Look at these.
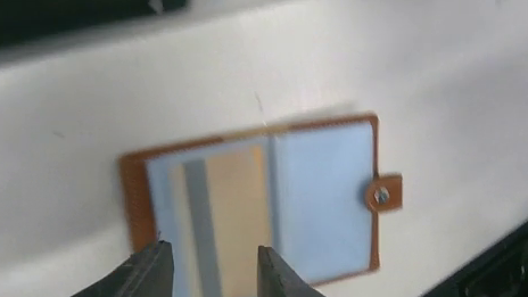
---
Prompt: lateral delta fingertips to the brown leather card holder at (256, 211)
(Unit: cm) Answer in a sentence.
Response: That's 2 centimetres right.

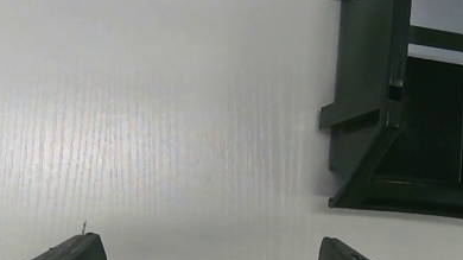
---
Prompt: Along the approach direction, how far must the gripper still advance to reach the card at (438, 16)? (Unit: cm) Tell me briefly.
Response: About 21 centimetres.

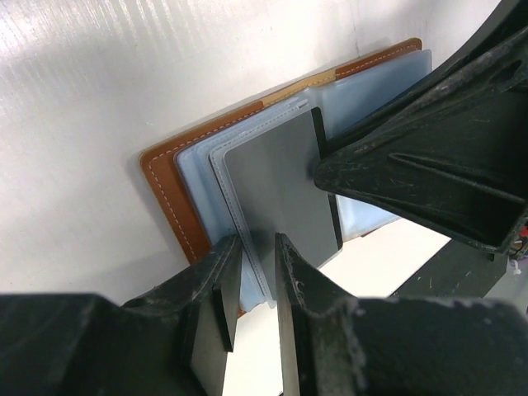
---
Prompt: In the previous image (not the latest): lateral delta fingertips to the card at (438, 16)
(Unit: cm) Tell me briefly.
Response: Estimate: 15 centimetres right.

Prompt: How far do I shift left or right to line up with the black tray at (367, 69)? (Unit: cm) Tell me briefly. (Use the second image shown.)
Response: Roughly 8 centimetres right.

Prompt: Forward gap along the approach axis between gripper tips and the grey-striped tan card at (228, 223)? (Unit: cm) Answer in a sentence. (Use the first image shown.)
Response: The grey-striped tan card at (228, 223) is 6 centimetres ahead.

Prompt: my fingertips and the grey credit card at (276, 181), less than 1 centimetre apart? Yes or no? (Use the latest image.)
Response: no

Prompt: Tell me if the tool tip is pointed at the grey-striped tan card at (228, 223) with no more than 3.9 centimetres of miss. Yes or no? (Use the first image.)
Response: no

